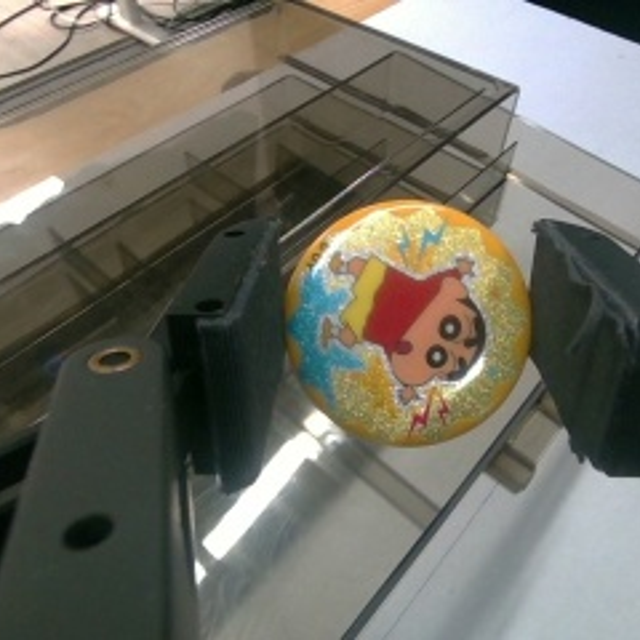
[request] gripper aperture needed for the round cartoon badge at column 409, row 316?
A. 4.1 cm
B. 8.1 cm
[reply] A
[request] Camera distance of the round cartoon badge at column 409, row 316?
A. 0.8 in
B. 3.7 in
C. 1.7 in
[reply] B
